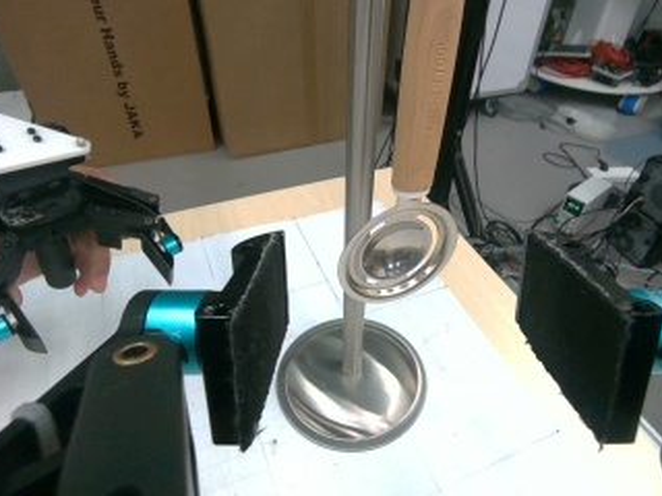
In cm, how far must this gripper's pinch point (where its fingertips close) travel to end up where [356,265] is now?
13.4

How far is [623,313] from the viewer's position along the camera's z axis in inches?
2.57

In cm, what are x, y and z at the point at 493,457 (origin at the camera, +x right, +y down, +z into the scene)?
(14.3, 18.5, 38.7)

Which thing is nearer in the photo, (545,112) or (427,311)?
(427,311)

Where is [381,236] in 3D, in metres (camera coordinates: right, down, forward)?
(0.027, -0.006, 0.236)

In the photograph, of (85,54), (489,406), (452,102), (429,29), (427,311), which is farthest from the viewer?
(85,54)

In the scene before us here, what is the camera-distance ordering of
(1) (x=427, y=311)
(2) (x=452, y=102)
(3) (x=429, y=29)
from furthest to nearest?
(2) (x=452, y=102) > (1) (x=427, y=311) > (3) (x=429, y=29)

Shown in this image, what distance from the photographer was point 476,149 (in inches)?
82.26

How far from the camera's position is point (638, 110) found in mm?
2418

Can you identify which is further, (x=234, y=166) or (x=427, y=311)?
(x=234, y=166)

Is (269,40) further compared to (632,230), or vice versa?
(269,40)

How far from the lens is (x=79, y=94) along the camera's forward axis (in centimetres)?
170.7

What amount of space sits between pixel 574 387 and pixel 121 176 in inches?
81.44

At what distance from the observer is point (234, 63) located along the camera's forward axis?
174.8 cm

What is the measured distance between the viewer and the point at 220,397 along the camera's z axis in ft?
0.240

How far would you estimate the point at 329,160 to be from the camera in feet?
6.660

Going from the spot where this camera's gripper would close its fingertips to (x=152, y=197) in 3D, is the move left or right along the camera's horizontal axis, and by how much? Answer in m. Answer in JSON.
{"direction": "left", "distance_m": 0.154}

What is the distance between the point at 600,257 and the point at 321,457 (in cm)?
144.1

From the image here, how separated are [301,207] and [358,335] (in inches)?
12.91

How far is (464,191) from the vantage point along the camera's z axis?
149.5 centimetres

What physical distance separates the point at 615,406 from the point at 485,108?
2.562 meters

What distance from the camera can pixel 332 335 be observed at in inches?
18.88

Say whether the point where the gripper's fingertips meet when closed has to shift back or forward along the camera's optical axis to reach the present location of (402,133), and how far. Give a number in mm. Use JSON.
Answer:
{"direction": "forward", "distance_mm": 83}

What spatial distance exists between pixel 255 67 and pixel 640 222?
4.949ft

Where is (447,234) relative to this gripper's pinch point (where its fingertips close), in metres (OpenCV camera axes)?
(0.049, -0.014, 0.135)

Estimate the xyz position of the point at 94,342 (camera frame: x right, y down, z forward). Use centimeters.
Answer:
(-24.8, 9.9, 48.7)

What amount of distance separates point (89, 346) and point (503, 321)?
17.65 inches
